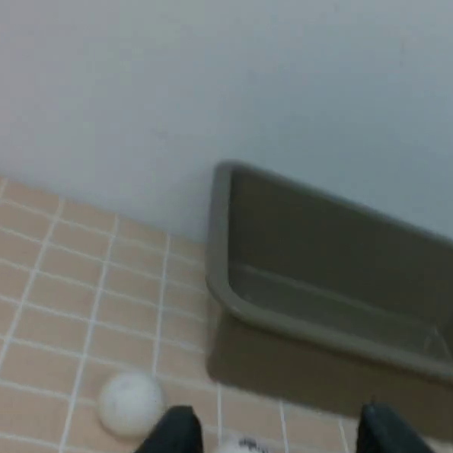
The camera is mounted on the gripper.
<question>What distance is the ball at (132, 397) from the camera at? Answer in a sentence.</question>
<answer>It's about 394mm away.</answer>
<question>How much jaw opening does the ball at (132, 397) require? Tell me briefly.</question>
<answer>Approximately 38mm.</answer>
